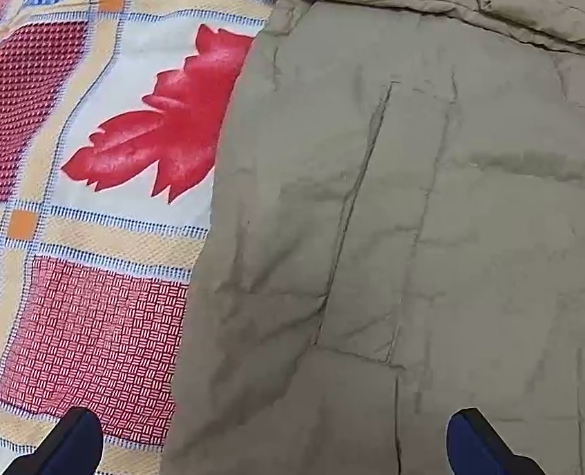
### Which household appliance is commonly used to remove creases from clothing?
An iron

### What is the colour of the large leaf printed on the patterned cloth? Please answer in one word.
Red

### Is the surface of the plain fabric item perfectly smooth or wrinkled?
Slightly wrinkled

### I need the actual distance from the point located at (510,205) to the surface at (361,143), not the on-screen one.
About 83 millimeters.

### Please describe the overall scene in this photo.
A greenish-brown item of fabric with visible seams and a long welt lies on a patterned cloth. The cloth beneath it combines checked and woven-look panels with a large leaf design. Two dark, rounded tips, probably those of the gripper, are visible at the bottom edge.

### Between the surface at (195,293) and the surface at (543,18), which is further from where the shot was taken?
The surface at (543,18).

